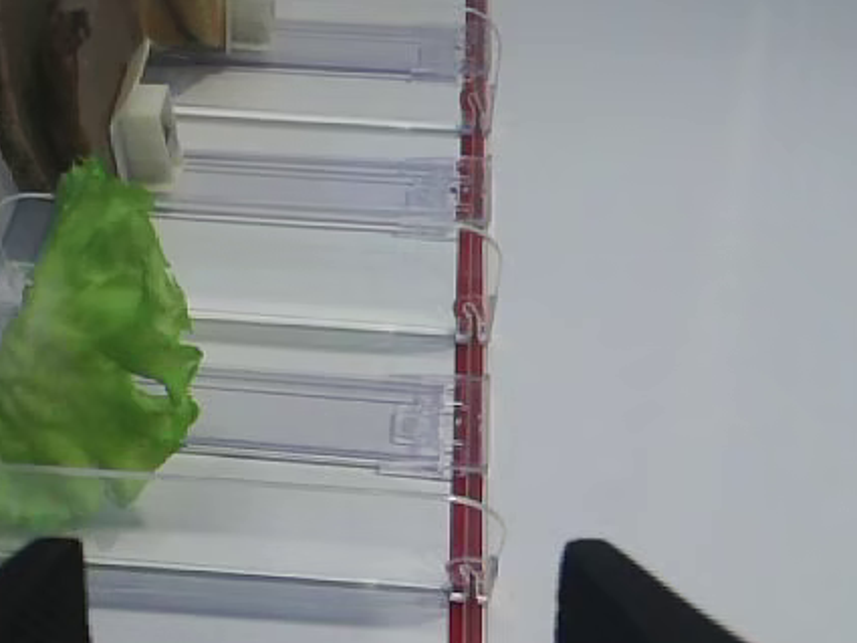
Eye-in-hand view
### Would a 3.4in advance of the TCP along its approach vector fall short of the loose lettuce leaf at x=85, y=363?
yep

### What is the lateral distance, with direction, from the gripper tips to the loose lettuce leaf at x=85, y=363? Tell me briefly.
2.7in to the left, approximately.

